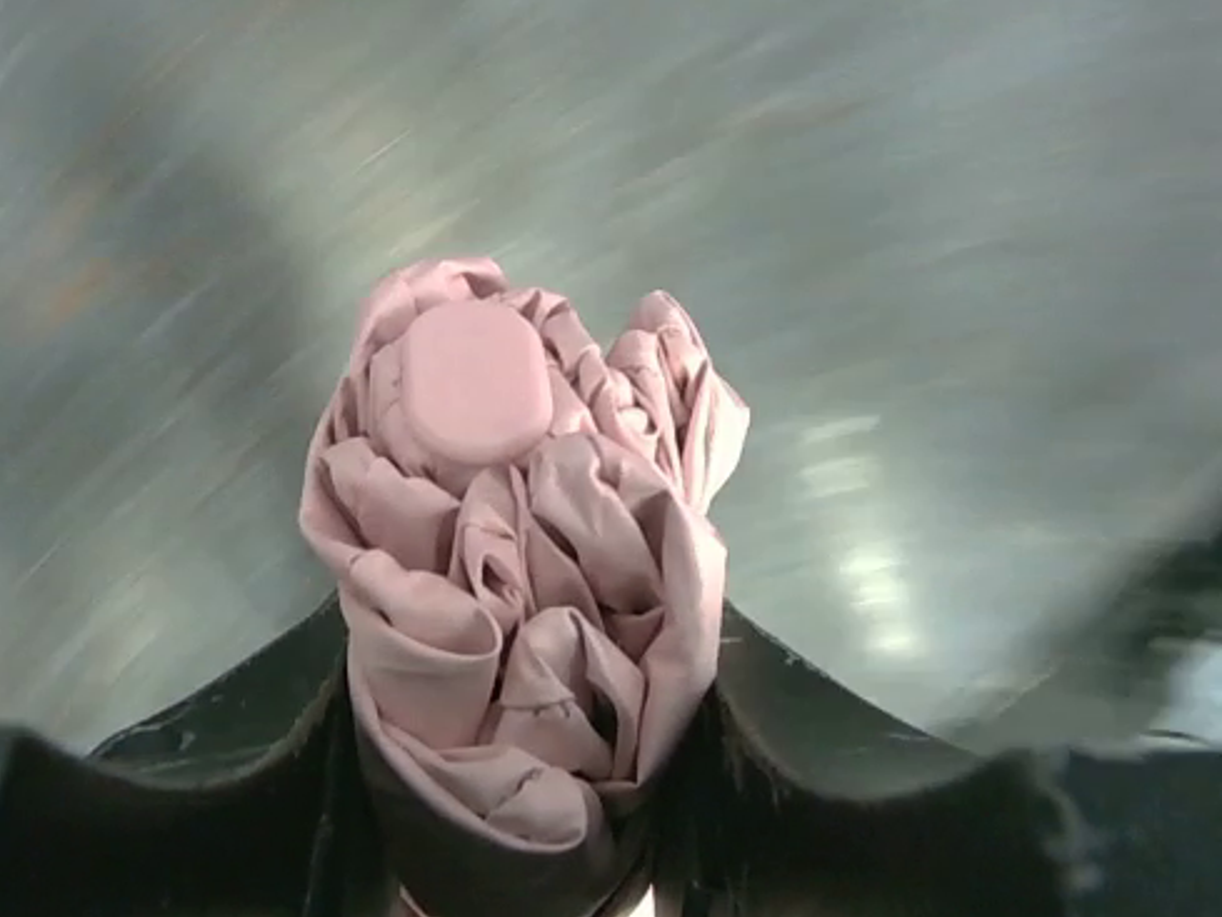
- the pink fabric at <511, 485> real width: 1.6 in
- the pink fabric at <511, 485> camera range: 3.7 in
